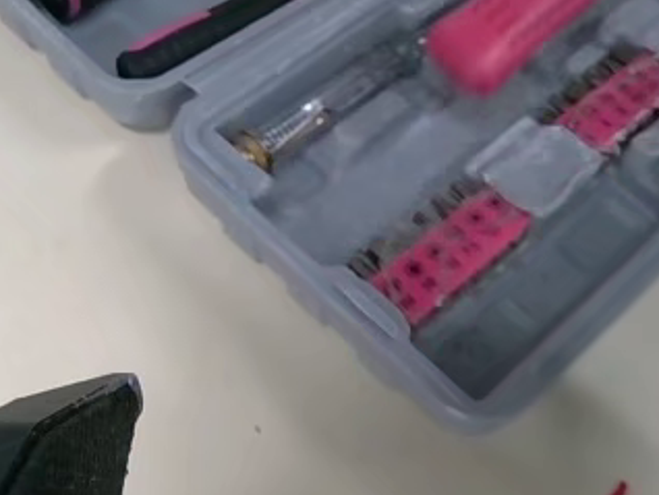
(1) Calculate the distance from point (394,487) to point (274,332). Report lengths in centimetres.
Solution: 4.9
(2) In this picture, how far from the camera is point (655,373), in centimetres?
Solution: 21.8
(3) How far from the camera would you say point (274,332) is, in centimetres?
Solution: 20.7
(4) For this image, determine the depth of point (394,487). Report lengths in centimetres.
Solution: 19.1
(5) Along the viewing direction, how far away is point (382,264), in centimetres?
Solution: 20.8
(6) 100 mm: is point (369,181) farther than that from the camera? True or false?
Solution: true
